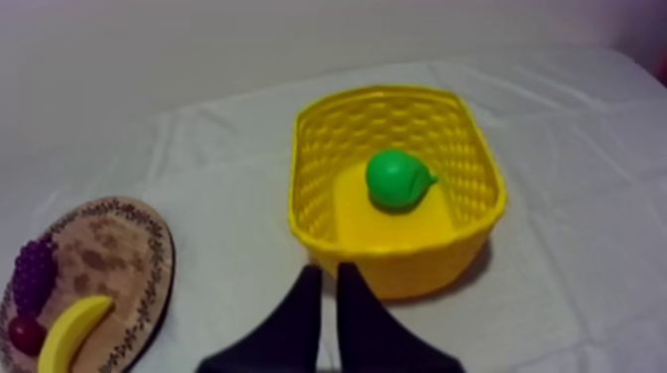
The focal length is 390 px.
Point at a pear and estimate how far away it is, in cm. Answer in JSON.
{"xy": [397, 179], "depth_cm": 40.3}
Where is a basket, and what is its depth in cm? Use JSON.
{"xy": [328, 149], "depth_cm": 44.0}
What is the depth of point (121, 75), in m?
0.586
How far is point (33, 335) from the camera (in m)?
0.316
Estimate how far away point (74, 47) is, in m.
0.524
